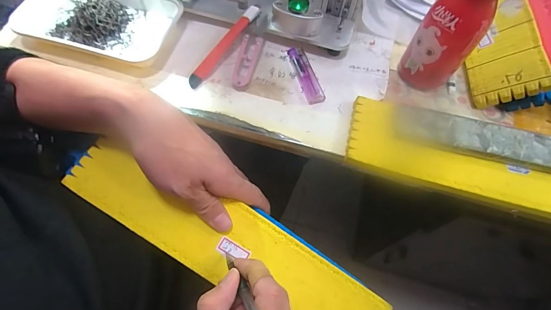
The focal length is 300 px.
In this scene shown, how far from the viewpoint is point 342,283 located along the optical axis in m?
0.312

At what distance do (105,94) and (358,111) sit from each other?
234mm

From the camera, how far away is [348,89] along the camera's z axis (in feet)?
1.102

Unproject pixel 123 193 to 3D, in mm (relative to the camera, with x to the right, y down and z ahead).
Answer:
(-145, 37, 287)

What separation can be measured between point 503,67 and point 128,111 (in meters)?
0.377

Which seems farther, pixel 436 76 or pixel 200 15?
pixel 200 15

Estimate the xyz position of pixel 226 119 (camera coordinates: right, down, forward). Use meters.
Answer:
(-0.051, -0.037, 0.314)

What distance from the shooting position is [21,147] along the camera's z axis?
261mm

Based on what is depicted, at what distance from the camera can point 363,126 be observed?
11.93 inches

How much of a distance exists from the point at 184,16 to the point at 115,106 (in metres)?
0.188

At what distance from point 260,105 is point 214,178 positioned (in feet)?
0.333

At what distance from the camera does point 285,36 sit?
1.159 ft

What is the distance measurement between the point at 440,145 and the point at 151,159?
263mm

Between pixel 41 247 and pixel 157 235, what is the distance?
8.9 cm

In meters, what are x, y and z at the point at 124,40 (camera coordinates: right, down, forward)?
(-0.179, -0.136, 0.358)

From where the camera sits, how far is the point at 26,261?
0.208m

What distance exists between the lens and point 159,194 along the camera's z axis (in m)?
0.291

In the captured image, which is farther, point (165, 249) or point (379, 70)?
point (379, 70)

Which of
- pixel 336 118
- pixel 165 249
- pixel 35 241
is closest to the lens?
pixel 35 241

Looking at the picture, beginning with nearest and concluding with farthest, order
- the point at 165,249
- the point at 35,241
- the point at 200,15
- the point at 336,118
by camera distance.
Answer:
the point at 35,241 → the point at 165,249 → the point at 336,118 → the point at 200,15

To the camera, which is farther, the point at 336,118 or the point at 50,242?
the point at 336,118

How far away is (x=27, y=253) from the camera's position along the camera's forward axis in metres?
0.212

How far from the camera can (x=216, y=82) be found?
336 mm
